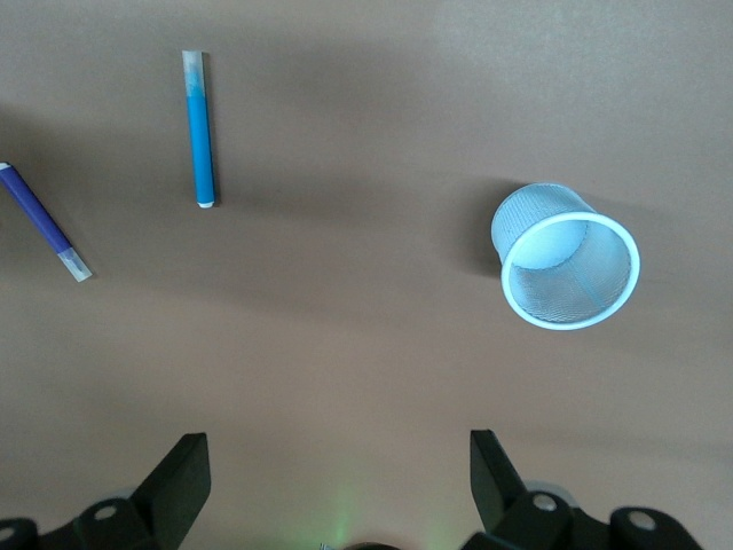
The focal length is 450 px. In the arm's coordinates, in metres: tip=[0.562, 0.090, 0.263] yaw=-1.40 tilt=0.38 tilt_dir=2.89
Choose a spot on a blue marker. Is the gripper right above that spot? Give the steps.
Blue marker: pixel (191, 57)
Where the gripper would land: (402, 212)
Offset right in the picture: about -0.173 m
Offset up in the picture: about 0.127 m
Picture right, in the arm's axes = (cos(yaw), sin(yaw)) = (cos(-1.40), sin(-1.40)) = (0.170, -0.985)
Picture up, in the arm's axes = (-sin(yaw), cos(yaw)) = (0.985, 0.170)
Move = offset right * picture right + offset up * picture up = -0.173 * (0.170, -0.985) + 0.127 * (0.985, 0.170) = (0.096, 0.192) m
Target = tip + move = (0.562, 0.090) + (0.096, 0.192) = (0.658, 0.282) m
Distance to move = sqrt(0.096^2 + 0.192^2) = 0.215 m
Lined up (within 0.02 m)? 0.215 >= 0.02, so no
